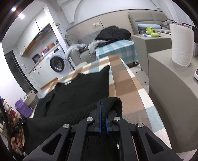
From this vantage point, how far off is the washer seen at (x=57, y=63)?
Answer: ~2.02 m.
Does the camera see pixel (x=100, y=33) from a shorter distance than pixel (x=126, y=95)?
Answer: No.
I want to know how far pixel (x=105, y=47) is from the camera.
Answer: ~1.38 m.
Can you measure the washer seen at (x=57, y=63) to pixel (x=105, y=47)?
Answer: ~1.59 m.
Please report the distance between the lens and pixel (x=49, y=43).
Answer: ~2.03 m.
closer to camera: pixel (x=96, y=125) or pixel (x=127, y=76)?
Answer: Pixel (x=96, y=125).
